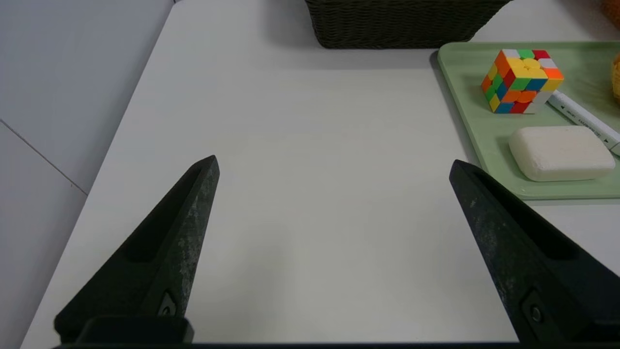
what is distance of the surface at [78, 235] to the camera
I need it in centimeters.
approx. 30.3 centimeters
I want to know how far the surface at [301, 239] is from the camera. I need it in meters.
approx. 0.299 meters
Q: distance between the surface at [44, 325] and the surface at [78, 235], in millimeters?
approx. 81 millimeters
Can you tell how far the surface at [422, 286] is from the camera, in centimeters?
approx. 27.3 centimeters
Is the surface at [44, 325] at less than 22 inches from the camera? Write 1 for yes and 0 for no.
1
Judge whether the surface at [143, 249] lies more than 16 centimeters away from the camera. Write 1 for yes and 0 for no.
0
